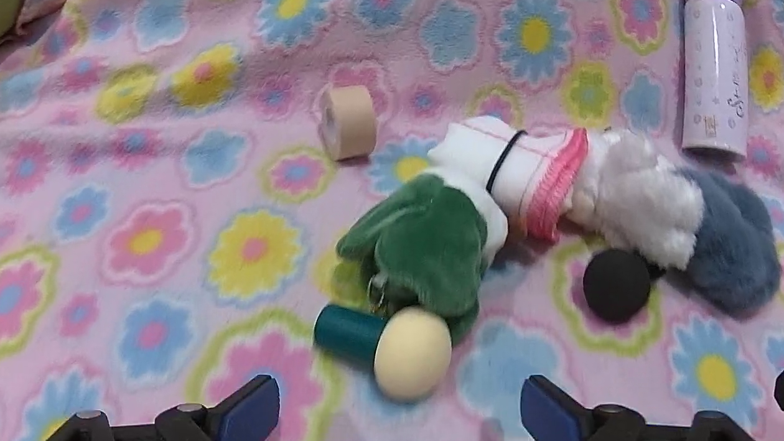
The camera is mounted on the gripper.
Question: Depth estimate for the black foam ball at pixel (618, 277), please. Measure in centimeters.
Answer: 22.2 centimeters

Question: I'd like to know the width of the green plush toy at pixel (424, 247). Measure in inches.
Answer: 2.3 inches

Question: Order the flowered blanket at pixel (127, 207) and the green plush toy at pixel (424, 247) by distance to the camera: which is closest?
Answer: the green plush toy

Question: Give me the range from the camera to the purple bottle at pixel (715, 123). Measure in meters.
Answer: 0.309 meters

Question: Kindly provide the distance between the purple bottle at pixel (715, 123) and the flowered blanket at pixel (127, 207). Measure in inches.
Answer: 17.7 inches

